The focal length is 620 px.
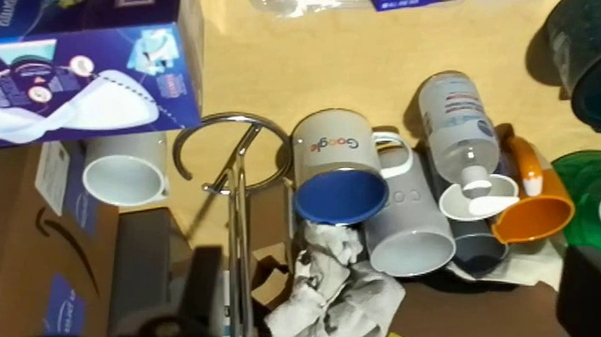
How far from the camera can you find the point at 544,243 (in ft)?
2.444

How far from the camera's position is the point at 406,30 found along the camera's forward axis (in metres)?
0.597

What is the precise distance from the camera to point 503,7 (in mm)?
589

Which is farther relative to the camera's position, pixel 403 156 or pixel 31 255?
pixel 403 156

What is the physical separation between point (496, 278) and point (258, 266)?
0.943 feet

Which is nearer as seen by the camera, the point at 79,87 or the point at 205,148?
the point at 79,87

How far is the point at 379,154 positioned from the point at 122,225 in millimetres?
321

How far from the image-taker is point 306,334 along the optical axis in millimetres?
698

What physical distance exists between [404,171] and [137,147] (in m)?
0.274

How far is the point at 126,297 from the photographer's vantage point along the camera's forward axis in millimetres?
677

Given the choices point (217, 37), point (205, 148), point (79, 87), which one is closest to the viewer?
point (79, 87)

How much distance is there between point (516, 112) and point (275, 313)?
0.344 metres

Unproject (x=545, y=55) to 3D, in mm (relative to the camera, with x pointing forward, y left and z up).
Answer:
(641, -243, 112)

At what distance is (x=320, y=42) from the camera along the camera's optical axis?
597 mm

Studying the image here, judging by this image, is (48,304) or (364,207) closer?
(48,304)

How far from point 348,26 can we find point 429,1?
0.110 meters

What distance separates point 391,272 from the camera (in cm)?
69.1

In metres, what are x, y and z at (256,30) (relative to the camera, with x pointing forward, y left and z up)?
(0.578, 0.041, 0.127)

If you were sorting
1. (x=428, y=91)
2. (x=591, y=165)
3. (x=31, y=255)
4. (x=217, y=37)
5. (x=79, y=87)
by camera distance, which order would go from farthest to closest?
1. (x=591, y=165)
2. (x=428, y=91)
3. (x=217, y=37)
4. (x=31, y=255)
5. (x=79, y=87)

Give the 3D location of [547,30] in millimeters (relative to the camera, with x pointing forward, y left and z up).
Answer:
(612, -234, 131)

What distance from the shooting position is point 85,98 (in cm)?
43.8

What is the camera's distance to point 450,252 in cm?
67.4

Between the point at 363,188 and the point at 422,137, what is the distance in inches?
4.15
